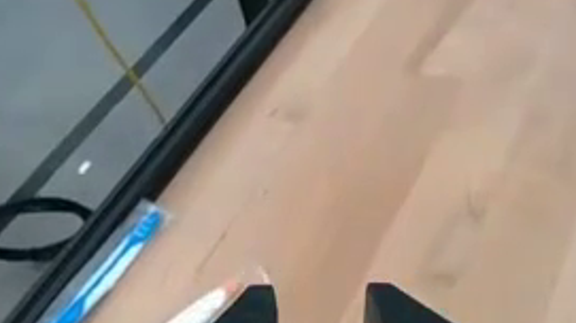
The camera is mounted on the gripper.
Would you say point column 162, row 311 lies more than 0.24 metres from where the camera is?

yep

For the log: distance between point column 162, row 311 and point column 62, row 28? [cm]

218.4

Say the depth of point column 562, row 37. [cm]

48.7

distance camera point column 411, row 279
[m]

0.373

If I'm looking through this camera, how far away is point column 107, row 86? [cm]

206.2

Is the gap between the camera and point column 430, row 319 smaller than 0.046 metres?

nope

